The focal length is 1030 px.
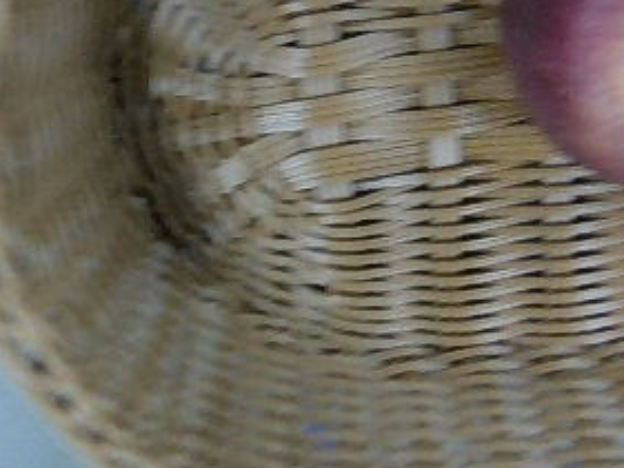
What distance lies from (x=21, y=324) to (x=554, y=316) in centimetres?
15.9

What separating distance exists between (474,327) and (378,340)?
0.03 metres

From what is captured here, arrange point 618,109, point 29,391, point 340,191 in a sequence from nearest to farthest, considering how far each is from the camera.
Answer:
point 618,109 → point 29,391 → point 340,191

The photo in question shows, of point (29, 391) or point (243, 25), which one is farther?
point (243, 25)

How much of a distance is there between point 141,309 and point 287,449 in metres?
0.06

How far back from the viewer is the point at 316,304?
310 millimetres

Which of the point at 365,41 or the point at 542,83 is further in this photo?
the point at 365,41

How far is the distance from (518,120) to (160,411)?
126 millimetres

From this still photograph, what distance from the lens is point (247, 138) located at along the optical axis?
11.39 inches

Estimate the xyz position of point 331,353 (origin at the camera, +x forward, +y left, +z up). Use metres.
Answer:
(0.314, -0.006, -0.036)

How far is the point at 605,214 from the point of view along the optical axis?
0.30m

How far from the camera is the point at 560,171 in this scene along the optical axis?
0.978 ft

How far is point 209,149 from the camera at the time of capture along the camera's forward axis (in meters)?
0.29

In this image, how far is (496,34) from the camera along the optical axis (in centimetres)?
28.5

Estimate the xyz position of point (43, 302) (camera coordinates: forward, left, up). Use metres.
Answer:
(0.246, 0.064, -0.017)

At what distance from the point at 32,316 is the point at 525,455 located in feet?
0.47

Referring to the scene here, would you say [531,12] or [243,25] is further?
[243,25]

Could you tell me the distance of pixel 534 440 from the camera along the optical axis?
30.3 cm

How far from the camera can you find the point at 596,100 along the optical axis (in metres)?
0.23

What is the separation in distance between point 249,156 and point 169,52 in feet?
0.12

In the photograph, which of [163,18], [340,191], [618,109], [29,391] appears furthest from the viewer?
[340,191]

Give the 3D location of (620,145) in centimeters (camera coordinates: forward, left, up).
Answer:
(23.1, -6.7, 2.0)

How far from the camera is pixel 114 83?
0.28 metres
